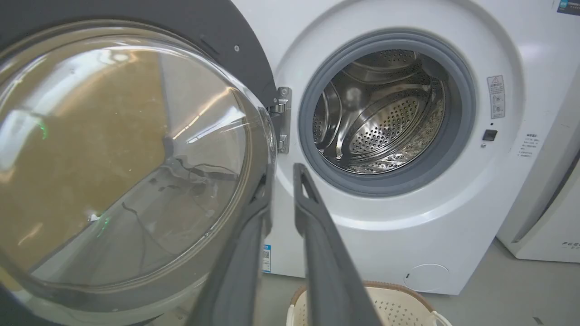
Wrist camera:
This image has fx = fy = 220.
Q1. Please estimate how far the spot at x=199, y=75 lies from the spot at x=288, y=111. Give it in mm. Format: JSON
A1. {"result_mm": 245}

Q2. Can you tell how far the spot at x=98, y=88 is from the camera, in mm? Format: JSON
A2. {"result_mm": 188}

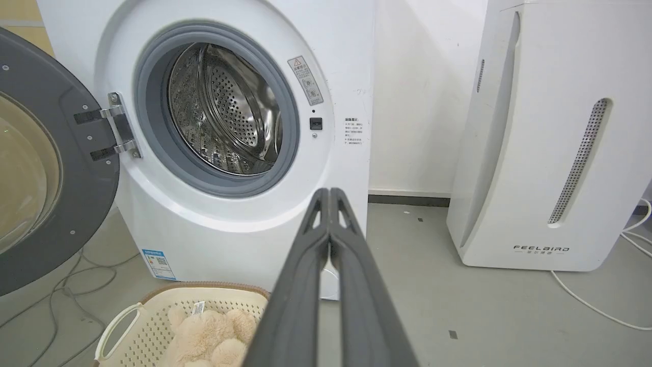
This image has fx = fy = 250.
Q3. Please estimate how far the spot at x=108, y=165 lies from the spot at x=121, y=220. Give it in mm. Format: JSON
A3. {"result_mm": 743}

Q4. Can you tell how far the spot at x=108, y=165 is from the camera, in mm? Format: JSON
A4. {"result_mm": 491}

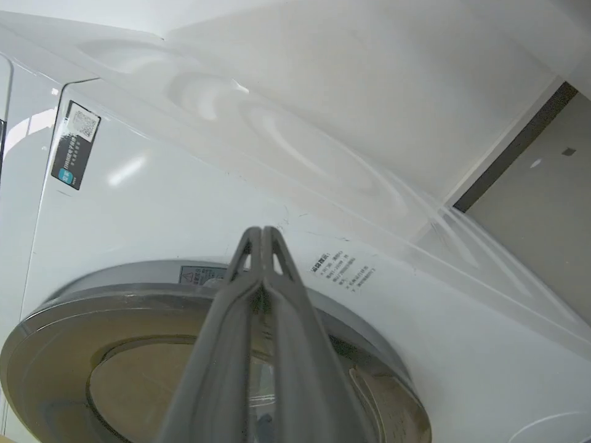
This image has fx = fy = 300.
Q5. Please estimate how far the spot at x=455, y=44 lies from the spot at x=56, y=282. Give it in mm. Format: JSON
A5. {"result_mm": 788}

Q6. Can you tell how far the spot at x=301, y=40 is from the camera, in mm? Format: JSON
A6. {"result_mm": 625}

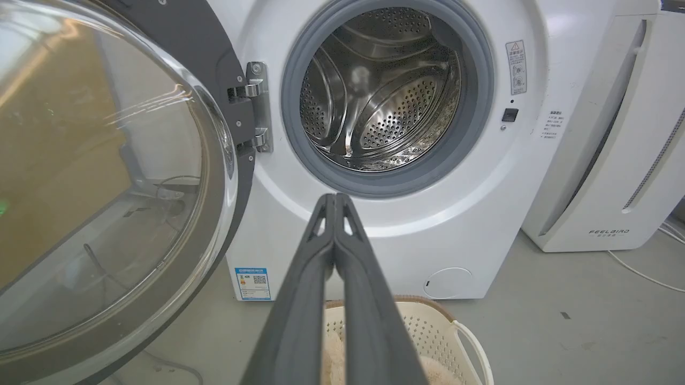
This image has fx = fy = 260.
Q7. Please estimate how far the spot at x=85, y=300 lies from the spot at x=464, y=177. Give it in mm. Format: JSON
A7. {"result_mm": 559}

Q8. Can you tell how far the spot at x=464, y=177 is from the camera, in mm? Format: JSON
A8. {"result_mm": 483}

